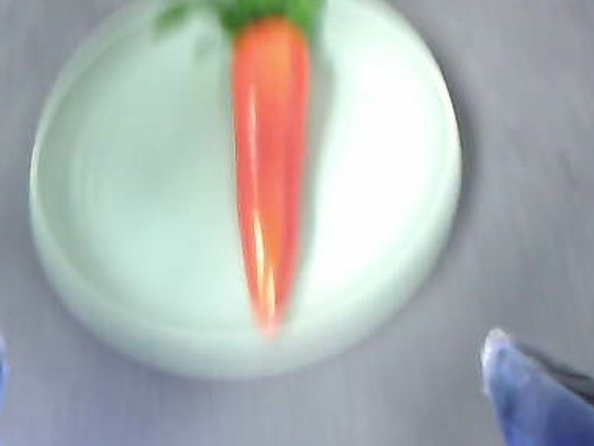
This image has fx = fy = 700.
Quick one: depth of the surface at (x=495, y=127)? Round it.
Roughly 34 cm.
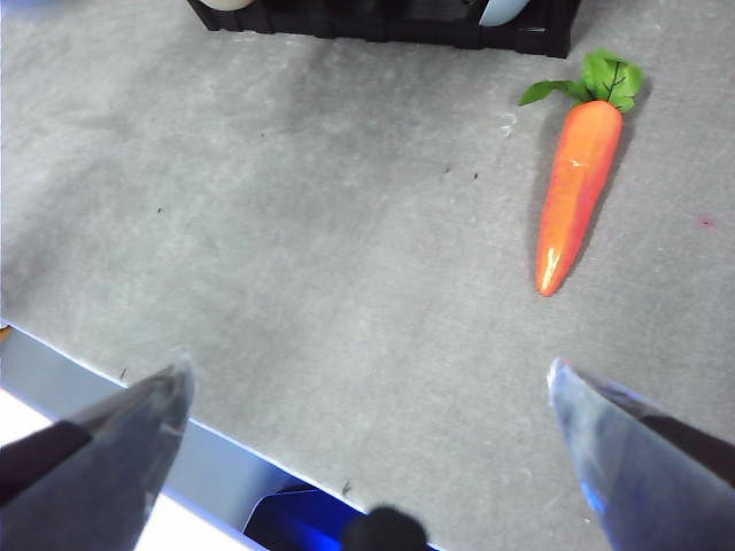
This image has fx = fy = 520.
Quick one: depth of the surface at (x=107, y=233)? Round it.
Roughly 50 cm.
